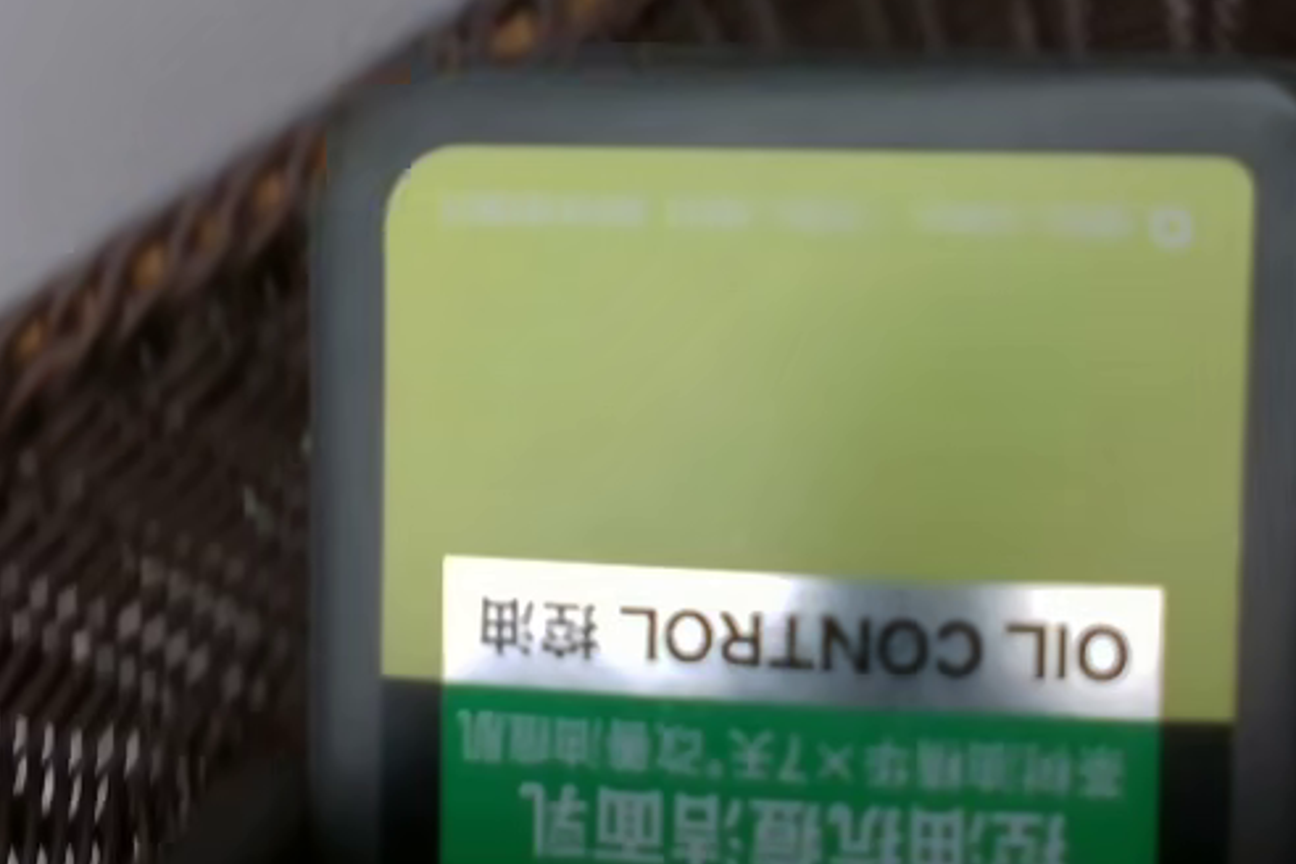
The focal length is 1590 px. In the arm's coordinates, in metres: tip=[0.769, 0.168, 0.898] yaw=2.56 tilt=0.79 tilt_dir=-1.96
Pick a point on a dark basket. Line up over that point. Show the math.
Dark basket: pixel (77, 486)
Spot straight below the gripper: (805, 776)
Gap right in the picture ≈ -0.142 m
Gap up in the picture ≈ 0.067 m
Picture right, in the arm's axes = (cos(yaw), sin(yaw)) = (cos(2.56), sin(2.56)) = (-0.836, 0.549)
Picture up, in the arm's axes = (-sin(yaw), cos(yaw)) = (-0.549, -0.836)
Move = gap right × picture right + gap up × picture up = -0.142 × (-0.836, 0.549) + 0.067 × (-0.549, -0.836) = (0.082, -0.134) m
Target = tip + move = (0.769, 0.168) + (0.082, -0.134) = (0.851, 0.034) m
Length of the move = √(0.082² + (-0.134)²) = 0.157 m
Lined up before moving (within 0.02 m)? 0.157 ≥ 0.02, so no
